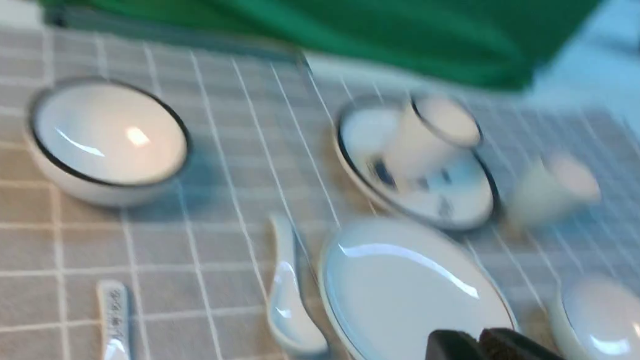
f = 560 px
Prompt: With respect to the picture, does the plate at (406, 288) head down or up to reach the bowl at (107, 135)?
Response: Up.

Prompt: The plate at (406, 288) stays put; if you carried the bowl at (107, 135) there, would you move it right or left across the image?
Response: Right.

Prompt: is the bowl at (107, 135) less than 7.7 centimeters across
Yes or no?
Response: No.

